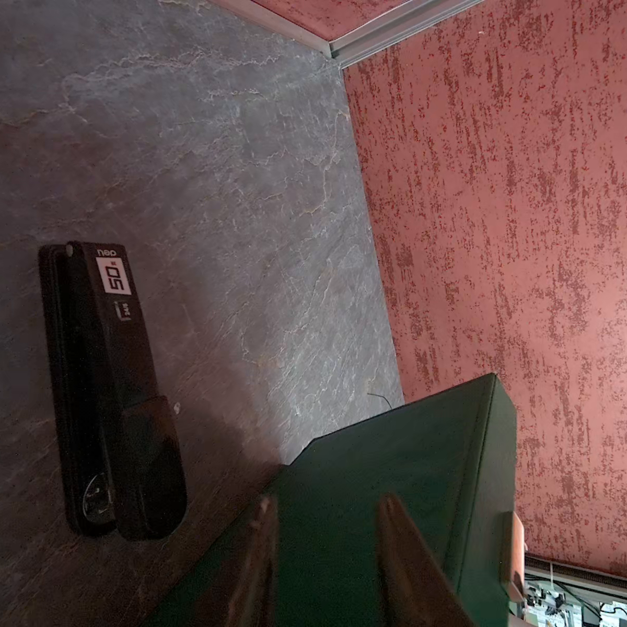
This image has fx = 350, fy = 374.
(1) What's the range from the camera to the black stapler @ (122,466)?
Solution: 6.7 in.
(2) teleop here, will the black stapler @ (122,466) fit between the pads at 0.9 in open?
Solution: No.
